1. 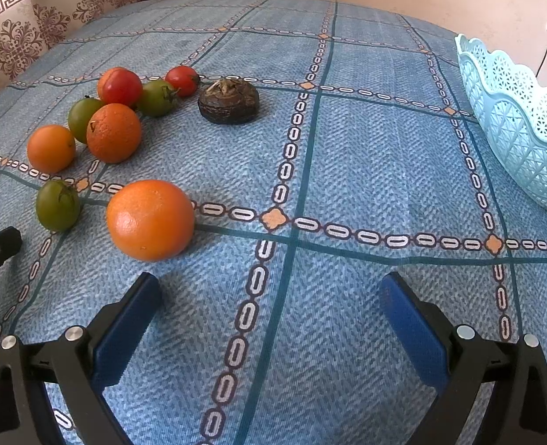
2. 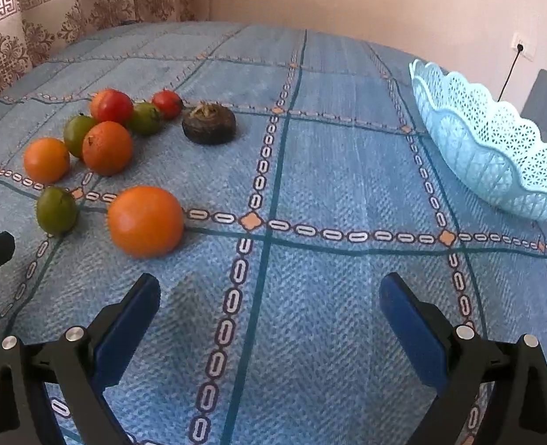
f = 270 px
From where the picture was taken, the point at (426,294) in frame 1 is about 0.109 meters away.
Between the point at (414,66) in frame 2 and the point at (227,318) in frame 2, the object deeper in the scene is the point at (414,66) in frame 2.
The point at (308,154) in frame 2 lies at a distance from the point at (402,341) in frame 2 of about 0.148 meters.
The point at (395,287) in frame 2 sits 0.098 meters from the camera.
